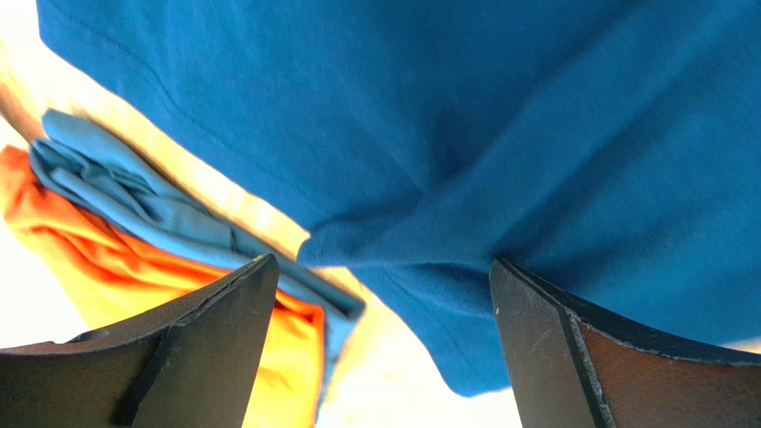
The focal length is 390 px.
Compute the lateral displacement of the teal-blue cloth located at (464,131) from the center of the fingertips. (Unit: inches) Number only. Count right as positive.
1.1
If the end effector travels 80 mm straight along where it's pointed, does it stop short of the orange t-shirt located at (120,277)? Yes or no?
no
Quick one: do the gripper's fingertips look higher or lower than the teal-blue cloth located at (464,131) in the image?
lower
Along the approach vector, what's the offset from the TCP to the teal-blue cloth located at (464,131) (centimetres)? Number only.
2.7
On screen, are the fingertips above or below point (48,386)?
above
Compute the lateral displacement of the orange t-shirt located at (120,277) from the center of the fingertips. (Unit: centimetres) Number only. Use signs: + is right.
-15.6
